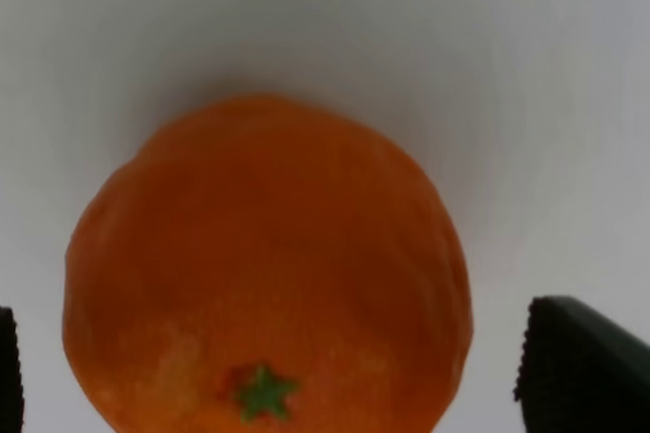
Looking through the camera, the orange at pixel column 266, row 261 is about five inches away.
